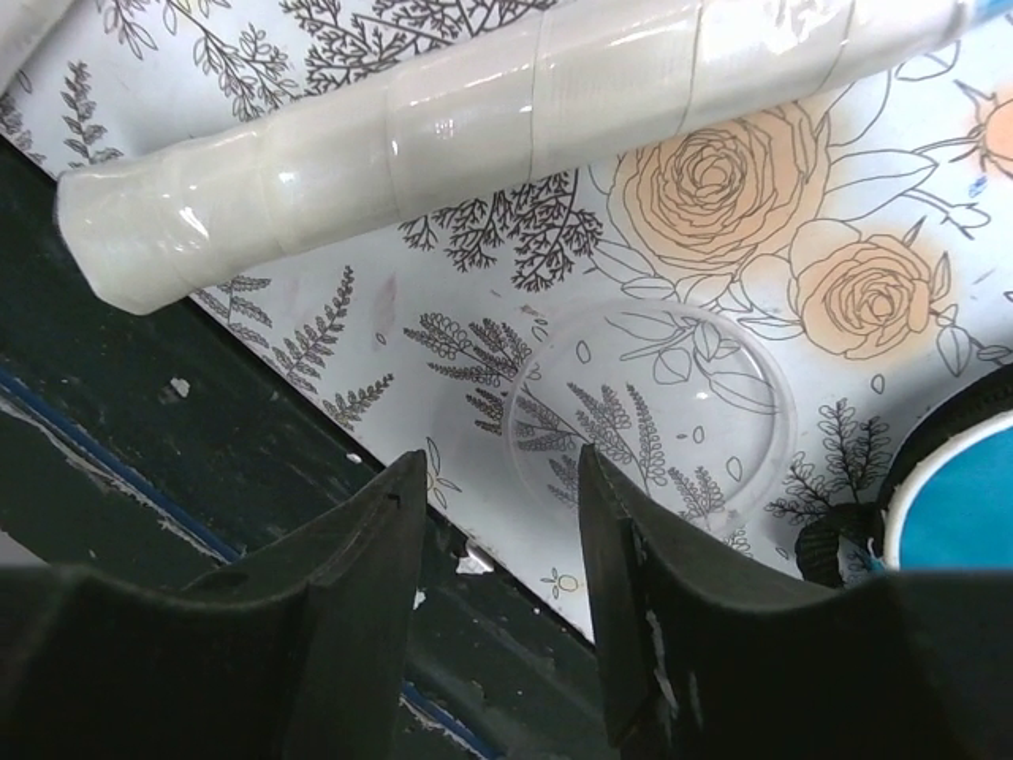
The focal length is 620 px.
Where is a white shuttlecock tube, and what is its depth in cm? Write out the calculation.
Location: (589, 79)
Edges: (495, 34), (541, 176)
Apparent span = √((541 − 495)² + (176 − 34)²) = 149 px
Actual span ≈ 2.4 cm
Depth = focal length × actual span ÷ apparent span = 620 × 2.4 ÷ 149 = 10.0 cm
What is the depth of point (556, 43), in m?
0.099
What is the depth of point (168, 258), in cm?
12.0
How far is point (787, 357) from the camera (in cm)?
13.8
